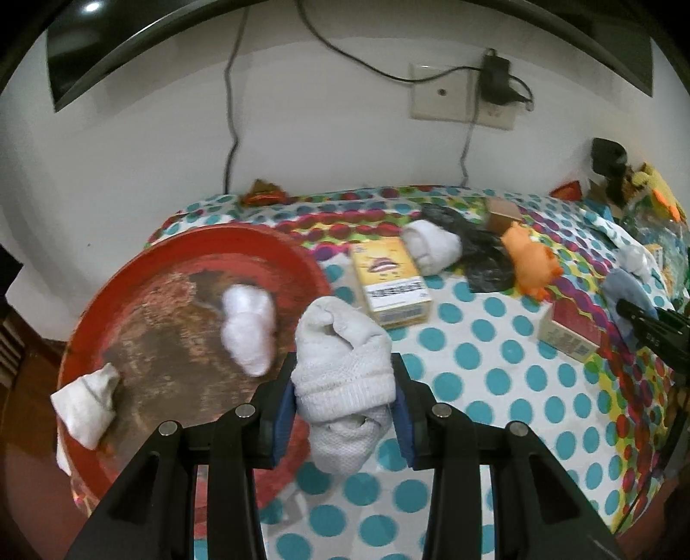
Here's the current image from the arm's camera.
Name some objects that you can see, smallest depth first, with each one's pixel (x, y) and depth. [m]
1. white cloth: [343, 378], 0.094 m
2. white cloth: [248, 329], 0.183 m
3. orange plush toy: [536, 266], 0.206 m
4. yellow box: [395, 294], 0.209 m
5. white cloth: [433, 249], 0.230 m
6. red round tray: [158, 320], 0.246 m
7. black plastic bag: [487, 266], 0.246 m
8. brown cardboard box: [502, 213], 0.259 m
9. white wall socket: [450, 97], 0.271 m

